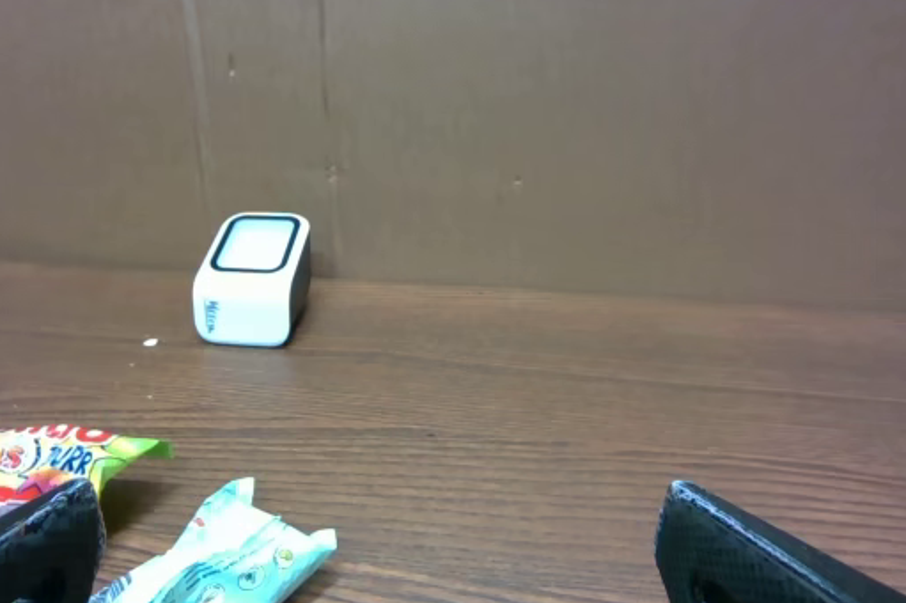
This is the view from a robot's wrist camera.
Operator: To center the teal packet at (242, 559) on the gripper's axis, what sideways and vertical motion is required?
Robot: 6.2 centimeters left, 14.5 centimeters down
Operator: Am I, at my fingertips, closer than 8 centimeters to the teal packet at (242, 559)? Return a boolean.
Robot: false
